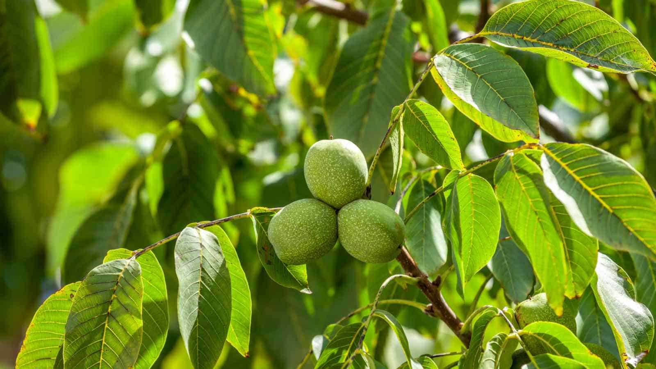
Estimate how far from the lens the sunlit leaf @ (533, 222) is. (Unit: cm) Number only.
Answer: 56.0
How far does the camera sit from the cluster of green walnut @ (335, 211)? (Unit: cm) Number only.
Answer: 62.5
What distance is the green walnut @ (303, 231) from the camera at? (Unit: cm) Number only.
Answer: 59.9
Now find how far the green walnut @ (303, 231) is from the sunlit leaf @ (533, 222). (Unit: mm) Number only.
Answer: 143
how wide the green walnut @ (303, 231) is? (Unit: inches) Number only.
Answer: 1.8
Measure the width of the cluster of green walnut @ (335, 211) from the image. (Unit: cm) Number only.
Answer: 7.8
